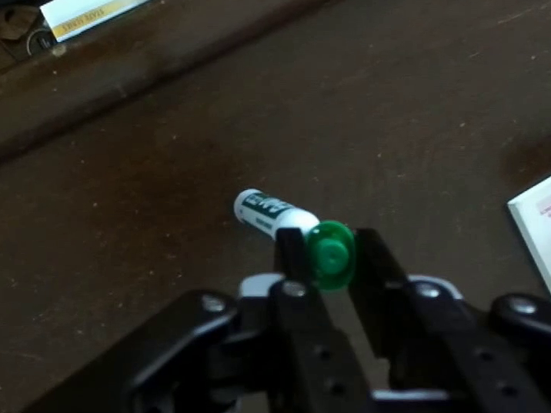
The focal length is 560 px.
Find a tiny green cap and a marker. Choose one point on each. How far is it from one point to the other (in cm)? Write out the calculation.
Tiny green cap: at (329, 240), depth ≈ 16.2 cm
Marker: at (332, 274), depth ≈ 16.3 cm
Gap across the image ≈ 1.0 cm
Depth gap = 16.3 − 16.2 = 0.1 cm
Straight-line distance = √(gap across the image² + depth gap²) = √(1.0² + 0.1²) = 1.0 cm
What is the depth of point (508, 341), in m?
0.116
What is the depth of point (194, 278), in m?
0.289
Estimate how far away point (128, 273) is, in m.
0.285
